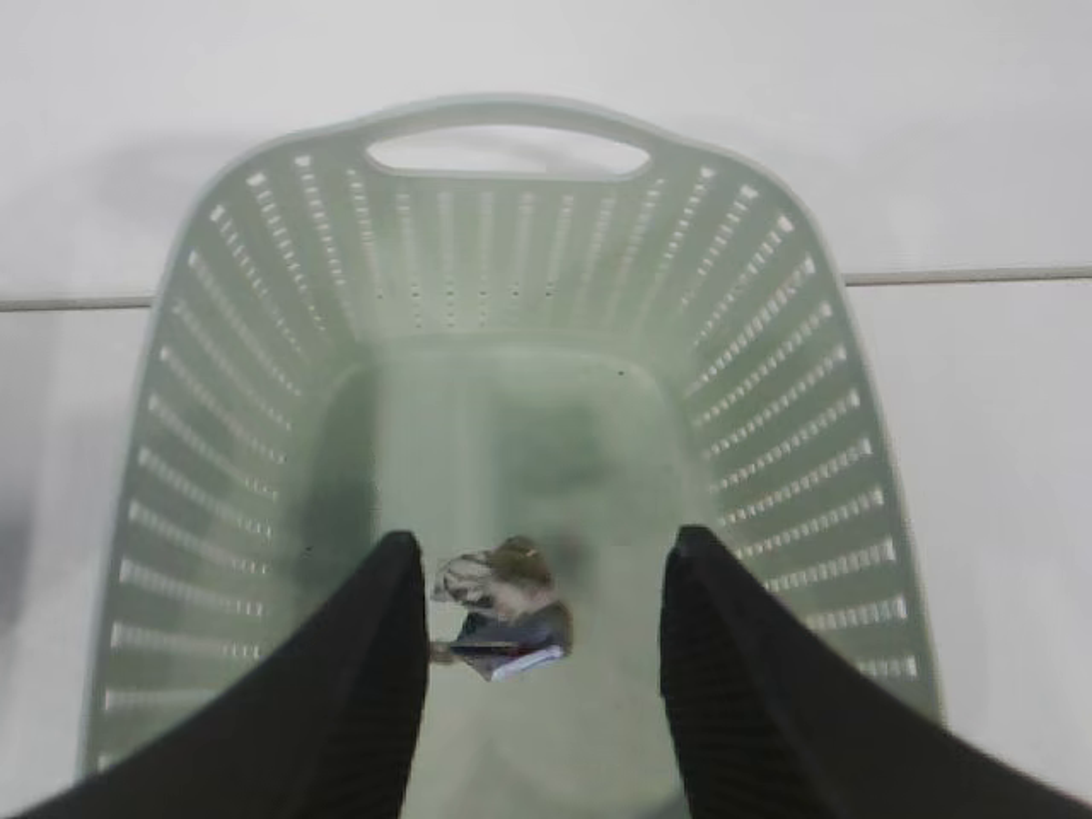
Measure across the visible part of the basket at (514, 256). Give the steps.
Real size ≈ 15.9 cm
Edges: (135, 410), (903, 520)
Apparent size = √((903 − 135)² + (520 − 410)²) = 776 px
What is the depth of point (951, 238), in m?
0.31
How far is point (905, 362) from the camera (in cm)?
28.4
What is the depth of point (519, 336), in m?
0.27
